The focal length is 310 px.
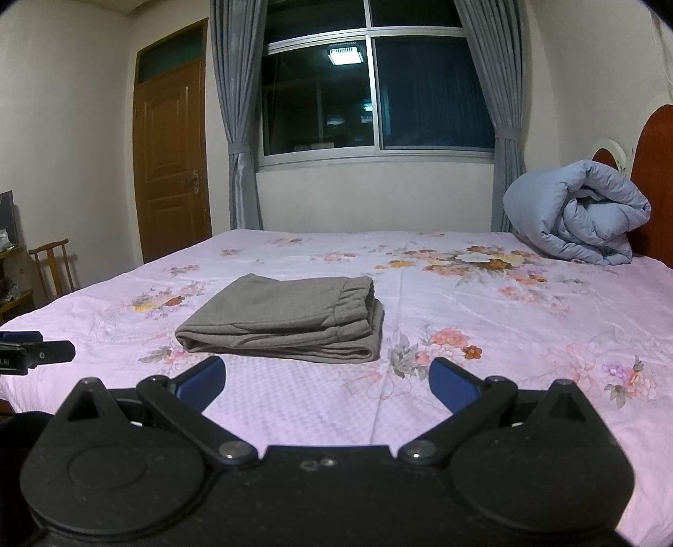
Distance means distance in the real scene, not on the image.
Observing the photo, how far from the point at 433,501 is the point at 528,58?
7.738 feet

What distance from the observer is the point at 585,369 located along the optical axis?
0.974 ft

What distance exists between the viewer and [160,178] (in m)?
2.148

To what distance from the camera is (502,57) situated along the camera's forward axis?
129.9 centimetres

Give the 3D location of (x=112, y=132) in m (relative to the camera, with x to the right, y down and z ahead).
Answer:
(-1.883, -1.332, 1.948)

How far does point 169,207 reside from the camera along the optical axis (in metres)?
2.202

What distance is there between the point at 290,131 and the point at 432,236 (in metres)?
1.287

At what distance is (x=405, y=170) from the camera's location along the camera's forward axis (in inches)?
70.56

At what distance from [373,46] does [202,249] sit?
5.545 ft

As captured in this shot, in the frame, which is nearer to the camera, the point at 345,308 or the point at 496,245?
the point at 345,308

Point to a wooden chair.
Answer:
[53, 265]

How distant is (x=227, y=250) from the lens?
3.982ft

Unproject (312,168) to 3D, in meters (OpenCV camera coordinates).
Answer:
(-0.123, -0.766, 1.913)

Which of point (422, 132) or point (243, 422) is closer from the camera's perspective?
point (243, 422)

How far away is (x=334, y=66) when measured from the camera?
171.8cm

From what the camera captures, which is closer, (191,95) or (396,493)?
(396,493)

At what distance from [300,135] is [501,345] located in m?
1.951

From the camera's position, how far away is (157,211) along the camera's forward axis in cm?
224.2
